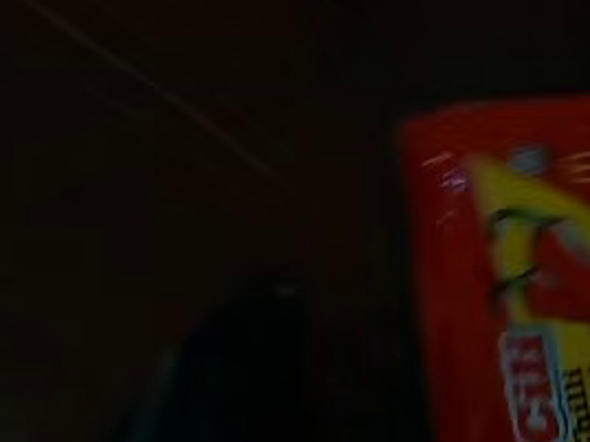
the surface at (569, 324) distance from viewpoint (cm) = 9.5
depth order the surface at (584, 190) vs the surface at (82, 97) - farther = surface at (82, 97)
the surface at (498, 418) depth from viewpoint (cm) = 9.4
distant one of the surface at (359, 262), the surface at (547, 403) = surface at (359, 262)
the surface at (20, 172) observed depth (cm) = 12.7
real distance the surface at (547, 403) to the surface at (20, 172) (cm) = 7.7
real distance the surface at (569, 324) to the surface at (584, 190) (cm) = 1.7
